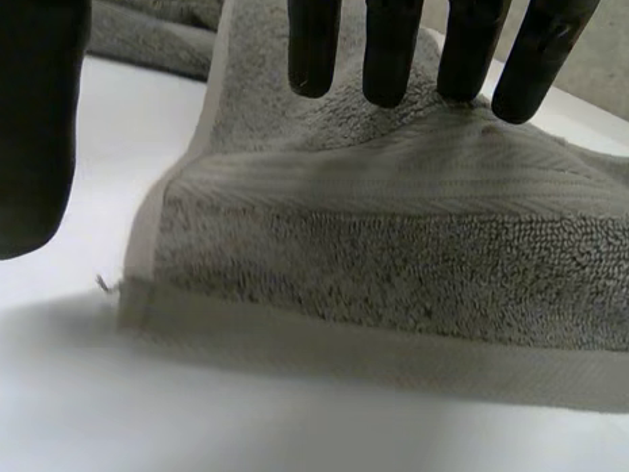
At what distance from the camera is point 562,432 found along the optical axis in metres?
0.14

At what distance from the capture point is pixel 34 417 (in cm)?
11.0

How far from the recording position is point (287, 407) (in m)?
0.13

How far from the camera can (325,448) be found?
4.79 inches

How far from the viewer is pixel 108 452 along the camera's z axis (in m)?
0.11

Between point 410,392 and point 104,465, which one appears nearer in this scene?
point 104,465

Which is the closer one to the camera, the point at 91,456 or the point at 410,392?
the point at 91,456

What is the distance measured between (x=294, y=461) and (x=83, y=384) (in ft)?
0.17

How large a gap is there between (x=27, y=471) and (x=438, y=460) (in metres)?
0.09

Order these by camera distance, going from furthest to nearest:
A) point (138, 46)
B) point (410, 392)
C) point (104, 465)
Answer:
1. point (138, 46)
2. point (410, 392)
3. point (104, 465)

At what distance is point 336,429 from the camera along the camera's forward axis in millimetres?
126

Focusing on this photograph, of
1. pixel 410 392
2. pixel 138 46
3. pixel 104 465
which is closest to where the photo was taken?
pixel 104 465

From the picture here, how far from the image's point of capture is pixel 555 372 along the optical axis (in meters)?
0.15

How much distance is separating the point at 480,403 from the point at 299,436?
53 mm

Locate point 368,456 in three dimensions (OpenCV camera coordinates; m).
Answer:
(0.013, 0.051, 0.123)

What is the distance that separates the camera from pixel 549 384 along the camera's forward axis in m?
0.14

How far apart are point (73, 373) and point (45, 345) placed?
0.036 feet

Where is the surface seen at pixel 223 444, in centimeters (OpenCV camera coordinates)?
(-2.0, 4.6, 11.6)

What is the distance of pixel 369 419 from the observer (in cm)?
13.1

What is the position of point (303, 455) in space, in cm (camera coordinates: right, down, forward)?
(-0.2, 4.9, 11.9)

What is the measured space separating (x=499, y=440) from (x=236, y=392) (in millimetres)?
69
